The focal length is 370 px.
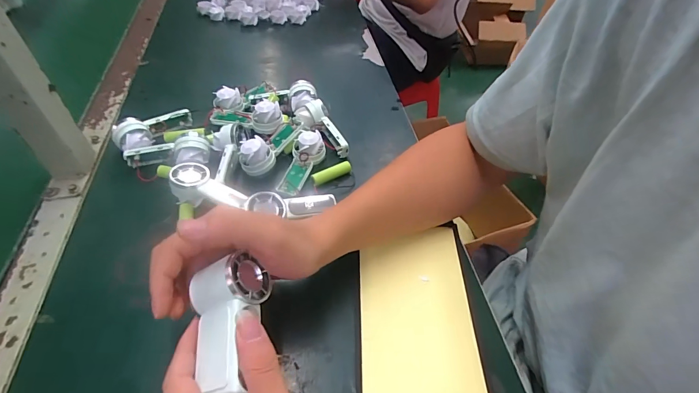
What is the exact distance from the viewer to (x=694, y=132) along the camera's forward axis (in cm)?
19.5

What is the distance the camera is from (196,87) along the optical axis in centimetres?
54.8

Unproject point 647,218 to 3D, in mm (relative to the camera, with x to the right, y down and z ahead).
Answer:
(183, 14, 227)

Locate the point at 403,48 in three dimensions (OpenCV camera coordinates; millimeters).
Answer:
(140, -384, 956)

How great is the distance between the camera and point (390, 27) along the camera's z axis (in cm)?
93.2

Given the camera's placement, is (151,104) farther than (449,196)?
Yes

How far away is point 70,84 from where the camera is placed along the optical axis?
4.472 feet

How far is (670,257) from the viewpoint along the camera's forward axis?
0.217 metres

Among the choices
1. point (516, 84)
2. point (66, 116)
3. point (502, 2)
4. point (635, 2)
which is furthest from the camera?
point (502, 2)

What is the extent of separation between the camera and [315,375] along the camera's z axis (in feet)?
0.985

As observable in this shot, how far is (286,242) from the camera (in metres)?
0.255

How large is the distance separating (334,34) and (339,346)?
56.9 centimetres

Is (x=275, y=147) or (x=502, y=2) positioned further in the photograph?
(x=502, y=2)

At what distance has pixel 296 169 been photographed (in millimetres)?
438

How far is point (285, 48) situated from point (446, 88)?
4.310 feet

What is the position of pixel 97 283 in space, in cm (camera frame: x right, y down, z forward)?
(-22.8, 7.9, 33.4)

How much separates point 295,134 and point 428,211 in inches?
7.45

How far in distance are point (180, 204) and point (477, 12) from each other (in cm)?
195.9

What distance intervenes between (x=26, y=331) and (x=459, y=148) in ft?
1.393

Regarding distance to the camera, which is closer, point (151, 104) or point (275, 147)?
point (275, 147)

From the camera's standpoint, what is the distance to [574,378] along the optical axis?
1.023ft

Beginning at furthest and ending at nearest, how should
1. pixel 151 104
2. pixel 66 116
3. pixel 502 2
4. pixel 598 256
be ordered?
1. pixel 502 2
2. pixel 151 104
3. pixel 66 116
4. pixel 598 256

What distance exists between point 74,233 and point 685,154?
0.499 meters
